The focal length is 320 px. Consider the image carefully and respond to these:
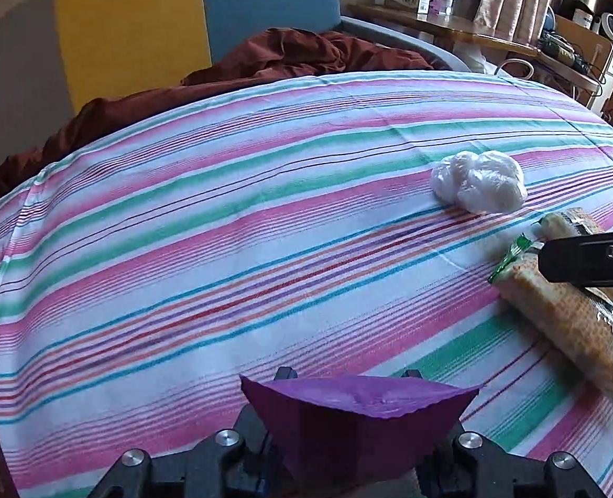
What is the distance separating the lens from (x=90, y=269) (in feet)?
0.553

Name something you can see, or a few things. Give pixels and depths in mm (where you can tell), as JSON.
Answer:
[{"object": "bench", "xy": [244, 241], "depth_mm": 177}, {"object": "purple snack packet", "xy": [357, 428]}]

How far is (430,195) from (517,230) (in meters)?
0.065

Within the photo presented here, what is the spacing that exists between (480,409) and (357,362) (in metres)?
0.058

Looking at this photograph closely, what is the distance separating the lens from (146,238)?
18.3 centimetres

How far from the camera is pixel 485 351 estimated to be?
0.127 m

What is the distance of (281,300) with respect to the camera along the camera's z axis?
15.0 cm

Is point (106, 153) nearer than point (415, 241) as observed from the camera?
No

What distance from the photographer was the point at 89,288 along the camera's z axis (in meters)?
0.159

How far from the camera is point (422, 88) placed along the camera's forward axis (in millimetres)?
345

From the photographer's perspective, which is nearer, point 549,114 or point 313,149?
point 313,149

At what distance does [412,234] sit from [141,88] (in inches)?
31.79

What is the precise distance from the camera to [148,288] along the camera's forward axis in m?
0.157

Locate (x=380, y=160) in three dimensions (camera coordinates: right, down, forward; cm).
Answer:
(5.3, -6.7, 23.0)

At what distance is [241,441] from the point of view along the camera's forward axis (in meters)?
0.072

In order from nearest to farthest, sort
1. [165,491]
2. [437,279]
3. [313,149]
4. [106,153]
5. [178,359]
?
[165,491] < [178,359] < [437,279] < [313,149] < [106,153]

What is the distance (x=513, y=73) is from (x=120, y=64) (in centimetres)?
119.4

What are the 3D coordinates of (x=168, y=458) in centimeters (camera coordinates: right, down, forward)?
(-4.0, 5.4, 6.8)
